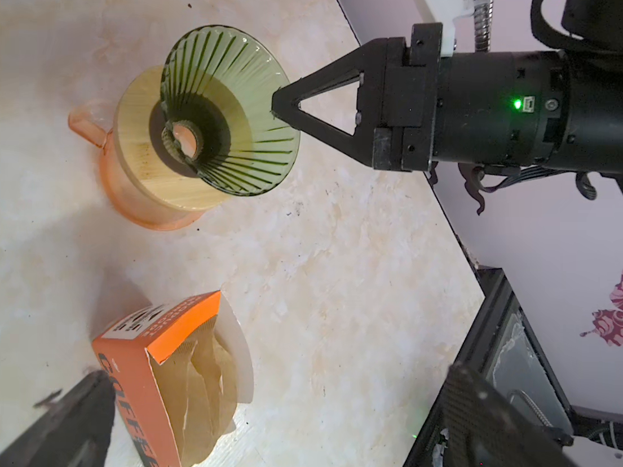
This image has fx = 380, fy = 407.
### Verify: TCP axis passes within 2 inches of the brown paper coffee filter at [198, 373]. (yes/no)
no

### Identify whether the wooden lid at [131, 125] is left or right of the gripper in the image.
left

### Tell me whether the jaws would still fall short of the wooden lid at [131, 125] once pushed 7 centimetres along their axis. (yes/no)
yes

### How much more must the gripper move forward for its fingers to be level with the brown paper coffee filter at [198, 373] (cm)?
9.3 centimetres

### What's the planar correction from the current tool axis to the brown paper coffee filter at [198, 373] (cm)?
4.6 centimetres to the left / 11.3 centimetres down

